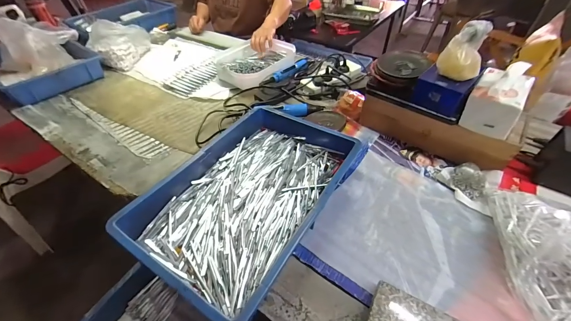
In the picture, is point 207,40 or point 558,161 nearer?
point 558,161

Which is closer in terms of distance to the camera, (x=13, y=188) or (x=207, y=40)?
(x=13, y=188)

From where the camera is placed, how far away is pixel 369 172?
613mm

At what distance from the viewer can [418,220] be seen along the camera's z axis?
513 millimetres

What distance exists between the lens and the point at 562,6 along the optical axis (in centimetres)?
161.8

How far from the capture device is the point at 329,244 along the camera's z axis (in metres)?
0.48

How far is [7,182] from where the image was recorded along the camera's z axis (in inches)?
36.87

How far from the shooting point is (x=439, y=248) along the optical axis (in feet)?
1.54

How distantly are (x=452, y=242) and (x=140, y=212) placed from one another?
577 mm

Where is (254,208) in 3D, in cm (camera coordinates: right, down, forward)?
(-6.0, 9.2, 50.0)

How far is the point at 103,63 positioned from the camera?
1022 mm

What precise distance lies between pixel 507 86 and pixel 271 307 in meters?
0.59

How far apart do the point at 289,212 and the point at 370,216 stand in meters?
0.17

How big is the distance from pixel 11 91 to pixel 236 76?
698 mm

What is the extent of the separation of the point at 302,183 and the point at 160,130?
454 millimetres

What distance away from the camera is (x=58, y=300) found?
1.02m

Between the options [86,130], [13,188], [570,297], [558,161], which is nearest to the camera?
[570,297]

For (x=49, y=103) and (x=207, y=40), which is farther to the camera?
(x=207, y=40)

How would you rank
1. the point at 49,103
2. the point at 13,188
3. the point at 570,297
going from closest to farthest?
the point at 570,297 < the point at 49,103 < the point at 13,188

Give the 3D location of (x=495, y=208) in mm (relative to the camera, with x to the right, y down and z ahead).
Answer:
(404, 93, 497)

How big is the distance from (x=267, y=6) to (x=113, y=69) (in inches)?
27.51

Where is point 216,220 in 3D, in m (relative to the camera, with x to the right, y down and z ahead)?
(-0.131, 0.114, 0.488)

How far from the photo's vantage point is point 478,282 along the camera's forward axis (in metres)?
0.43
